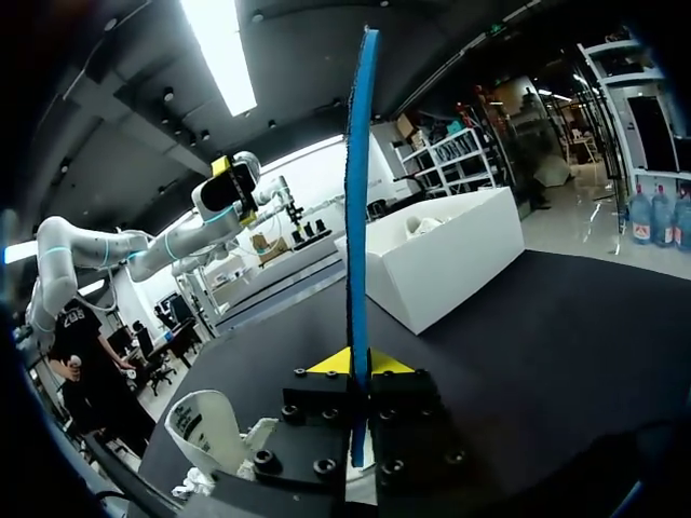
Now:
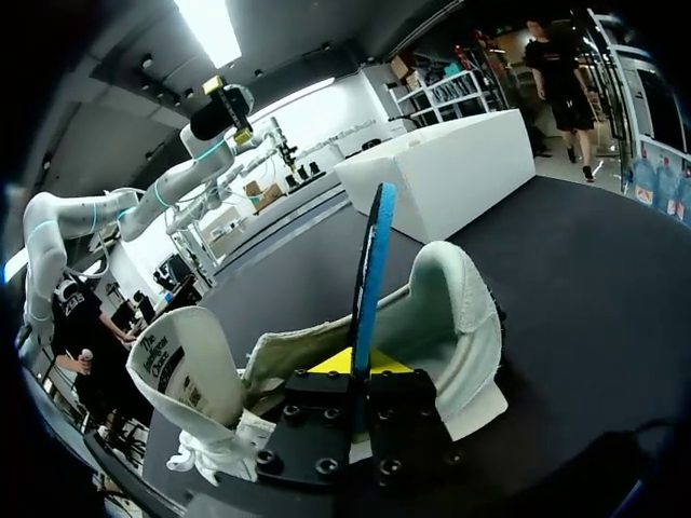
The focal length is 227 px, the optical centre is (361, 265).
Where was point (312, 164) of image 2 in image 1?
[318, 221]
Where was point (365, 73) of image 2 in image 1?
[372, 131]
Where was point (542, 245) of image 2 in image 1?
[520, 332]
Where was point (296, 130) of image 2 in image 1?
[305, 185]
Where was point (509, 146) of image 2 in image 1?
[498, 227]
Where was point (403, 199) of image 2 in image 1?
[389, 290]
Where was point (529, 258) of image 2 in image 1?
[505, 347]
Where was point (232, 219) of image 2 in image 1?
[237, 267]
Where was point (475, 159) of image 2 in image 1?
[463, 248]
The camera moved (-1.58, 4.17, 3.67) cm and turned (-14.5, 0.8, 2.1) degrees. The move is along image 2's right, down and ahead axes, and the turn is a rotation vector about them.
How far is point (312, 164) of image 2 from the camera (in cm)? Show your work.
Same point in image 1: (318, 221)
Lens distortion: too large to triangulate
Depth by eye ≈ 347.9 cm
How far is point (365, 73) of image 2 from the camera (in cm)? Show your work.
Same point in image 1: (372, 131)
Lens distortion: too large to triangulate
Depth by eye ≈ 357.2 cm
